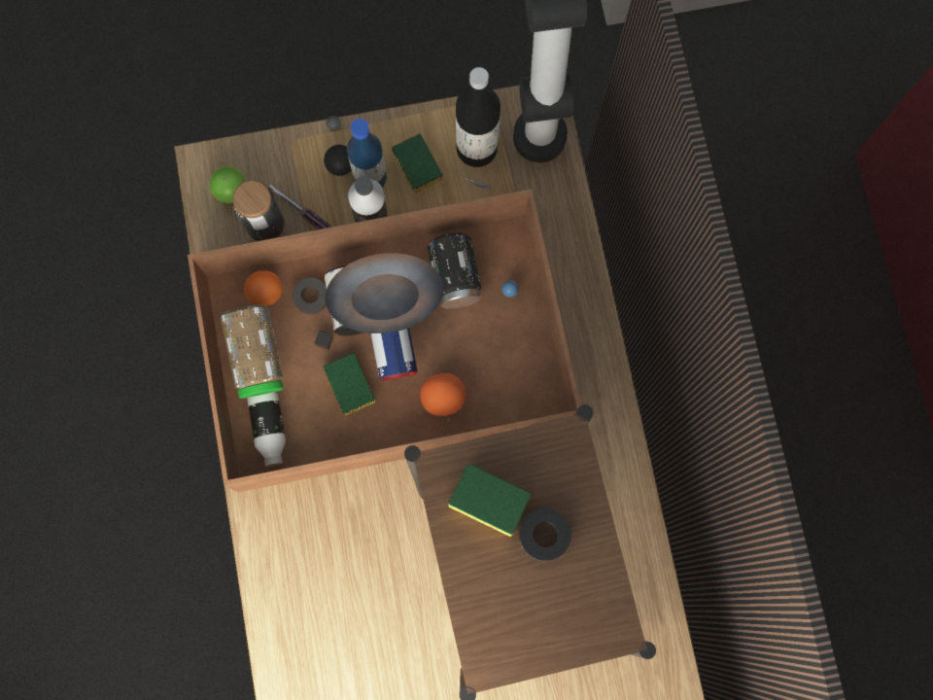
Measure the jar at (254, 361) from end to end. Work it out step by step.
Real size ≈ 14.8 cm
Edges: (243, 306), (261, 394)
Size in the image = sqrt((261 - 243)^2 + (394 - 306)^2) = 90 px
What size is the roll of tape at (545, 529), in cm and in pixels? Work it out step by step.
Real size ≈ 6.3 cm
Edges: (545, 508), (545, 560)
Size in the image = 560 - 508 = 52 px
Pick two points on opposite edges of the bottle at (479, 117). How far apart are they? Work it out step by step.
Real size ≈ 7.2 cm
Edges: (456, 117), (499, 117)
Size in the image = 499 - 456 = 43 px
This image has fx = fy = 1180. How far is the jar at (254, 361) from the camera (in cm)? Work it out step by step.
Distance from the camera = focal length * real size / size in the image = 1180 * 14.8 / 90 = 194.0 cm
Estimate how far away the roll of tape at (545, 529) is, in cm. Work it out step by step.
Distance from the camera = focal length * real size / size in the image = 1180 * 6.3 / 52 = 143.0 cm
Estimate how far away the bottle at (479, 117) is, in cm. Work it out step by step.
Distance from the camera = focal length * real size / size in the image = 1180 * 7.2 / 43 = 197.6 cm
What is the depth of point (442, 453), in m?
1.506
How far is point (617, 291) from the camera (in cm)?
261.3
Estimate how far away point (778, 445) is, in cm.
166.9
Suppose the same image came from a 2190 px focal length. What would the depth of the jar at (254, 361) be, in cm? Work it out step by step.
Distance from the camera = focal length * real size / size in the image = 2190 * 14.8 / 90 = 360.1 cm
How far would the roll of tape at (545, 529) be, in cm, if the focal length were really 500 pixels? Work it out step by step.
Distance from the camera = focal length * real size / size in the image = 500 * 6.3 / 52 = 60.6 cm
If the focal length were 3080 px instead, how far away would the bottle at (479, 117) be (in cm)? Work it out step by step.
Distance from the camera = focal length * real size / size in the image = 3080 * 7.2 / 43 = 515.7 cm
